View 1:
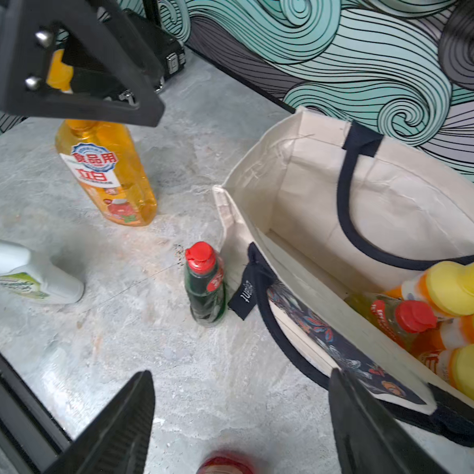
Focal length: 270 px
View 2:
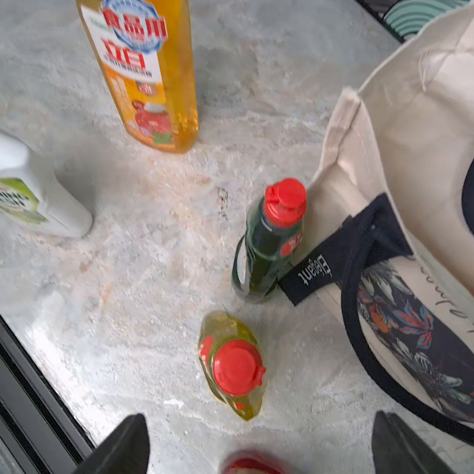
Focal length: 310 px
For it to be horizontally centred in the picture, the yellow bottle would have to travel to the right.
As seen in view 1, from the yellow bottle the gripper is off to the left.
